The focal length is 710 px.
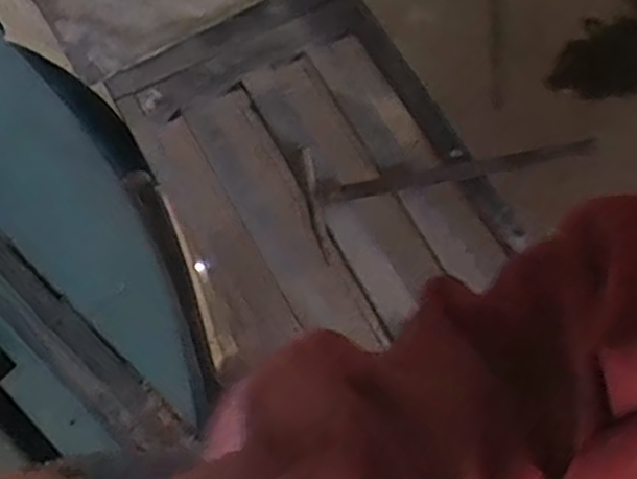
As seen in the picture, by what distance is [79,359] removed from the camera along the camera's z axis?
480mm

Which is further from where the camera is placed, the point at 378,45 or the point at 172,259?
the point at 378,45

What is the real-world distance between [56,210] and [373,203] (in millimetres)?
427

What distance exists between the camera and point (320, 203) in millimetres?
893

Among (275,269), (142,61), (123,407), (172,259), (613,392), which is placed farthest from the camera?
(142,61)

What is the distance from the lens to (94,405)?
462 millimetres

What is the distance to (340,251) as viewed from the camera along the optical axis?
873 mm

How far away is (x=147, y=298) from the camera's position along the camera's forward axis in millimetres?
537

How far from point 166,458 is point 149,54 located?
0.64 m

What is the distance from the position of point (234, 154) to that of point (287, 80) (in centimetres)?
13.0

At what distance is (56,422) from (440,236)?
54.6 centimetres

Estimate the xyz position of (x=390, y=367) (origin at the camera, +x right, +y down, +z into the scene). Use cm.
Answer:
(2.9, 5.2, 28.8)

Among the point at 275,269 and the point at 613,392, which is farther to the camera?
the point at 275,269

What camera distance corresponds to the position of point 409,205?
2.914 feet

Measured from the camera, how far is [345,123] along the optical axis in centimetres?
95.4

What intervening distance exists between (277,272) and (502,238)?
27.9cm

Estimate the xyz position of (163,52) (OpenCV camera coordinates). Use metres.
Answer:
(-0.202, -0.244, 0.936)

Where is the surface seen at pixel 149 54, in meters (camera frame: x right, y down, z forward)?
(-0.221, -0.242, 0.941)

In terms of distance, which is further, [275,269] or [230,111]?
[230,111]

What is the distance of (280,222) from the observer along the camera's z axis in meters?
0.87

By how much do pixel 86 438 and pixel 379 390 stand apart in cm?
24.1

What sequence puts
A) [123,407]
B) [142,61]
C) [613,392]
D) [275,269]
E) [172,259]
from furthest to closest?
[142,61], [275,269], [172,259], [123,407], [613,392]

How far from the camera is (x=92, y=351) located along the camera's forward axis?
1.609 feet
